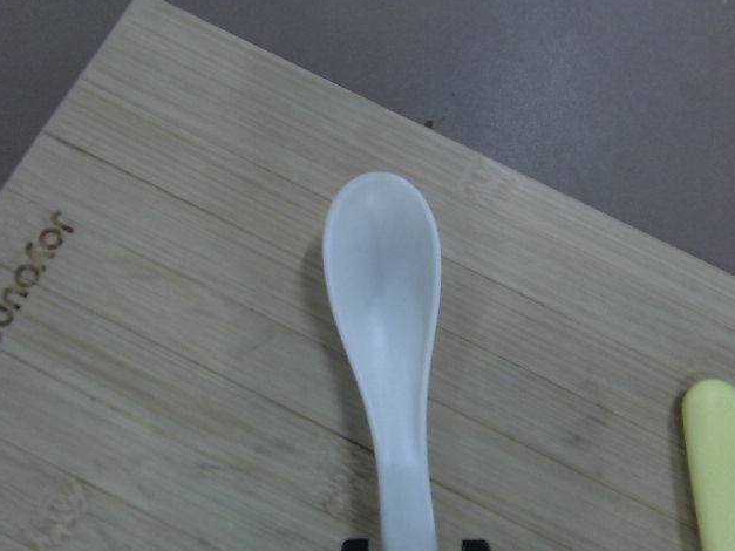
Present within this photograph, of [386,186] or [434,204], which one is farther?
[434,204]

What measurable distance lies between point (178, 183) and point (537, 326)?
0.131m

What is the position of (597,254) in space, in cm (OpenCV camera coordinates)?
(8.1, -0.7, 19.1)

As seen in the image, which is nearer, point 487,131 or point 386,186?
point 386,186

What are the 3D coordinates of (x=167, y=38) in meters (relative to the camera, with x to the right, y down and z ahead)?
(-0.072, -0.086, 0.195)

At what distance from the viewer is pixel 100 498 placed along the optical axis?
6.38 inches

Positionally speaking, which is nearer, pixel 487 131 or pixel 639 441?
pixel 639 441

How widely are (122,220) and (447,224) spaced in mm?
110

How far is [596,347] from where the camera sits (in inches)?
7.25

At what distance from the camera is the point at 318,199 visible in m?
0.187

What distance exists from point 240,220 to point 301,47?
0.250 ft

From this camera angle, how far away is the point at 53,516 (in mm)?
160

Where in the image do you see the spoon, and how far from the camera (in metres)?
(386, 300), 0.167 metres

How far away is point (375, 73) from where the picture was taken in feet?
0.687

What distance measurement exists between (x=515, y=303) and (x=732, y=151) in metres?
0.117

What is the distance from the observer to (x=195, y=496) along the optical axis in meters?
0.164

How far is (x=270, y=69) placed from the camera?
196mm

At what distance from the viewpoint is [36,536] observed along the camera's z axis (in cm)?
15.9
